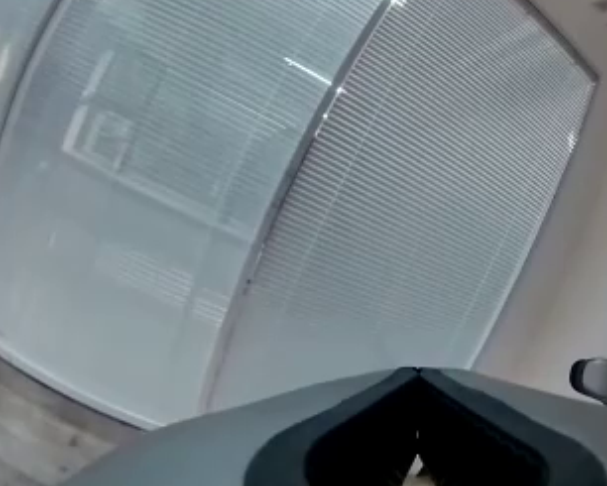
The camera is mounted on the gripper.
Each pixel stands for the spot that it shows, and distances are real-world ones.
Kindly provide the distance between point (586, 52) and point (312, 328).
186.2cm
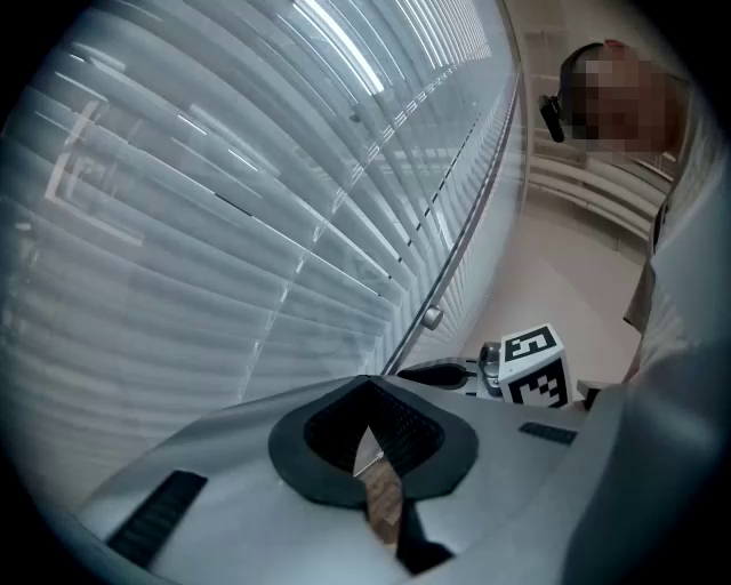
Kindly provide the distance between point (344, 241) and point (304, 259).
3.6cm
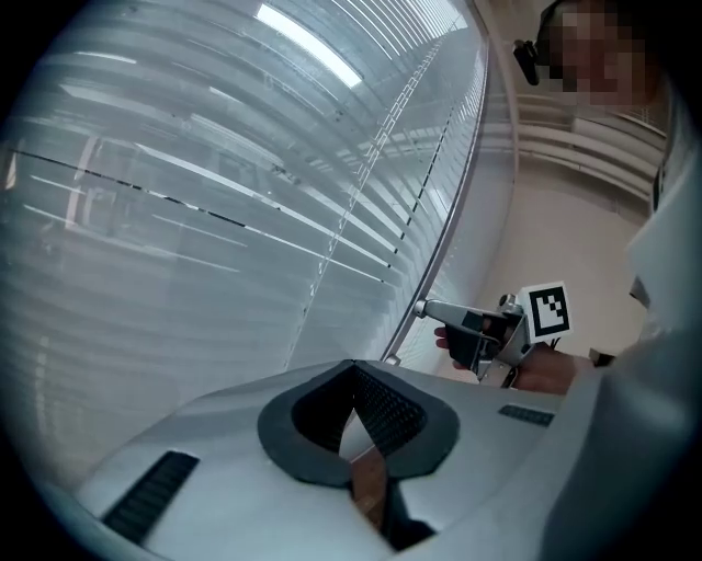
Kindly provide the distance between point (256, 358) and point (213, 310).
7.5cm
